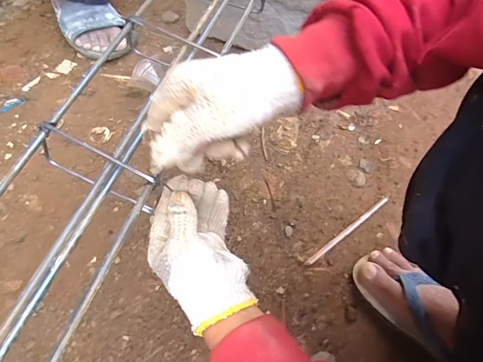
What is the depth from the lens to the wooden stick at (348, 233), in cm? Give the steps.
Edge pixels: (306, 265), (388, 198)
True size across the line of sight ≈ 15.8 cm
Apparent size = √((388 − 306)² + (265 − 198)²) = 106 px
Focal length ≈ 370 px
Distance = focal length × true size / apparent size = 370 × 15.8 / 106 = 55.2 cm
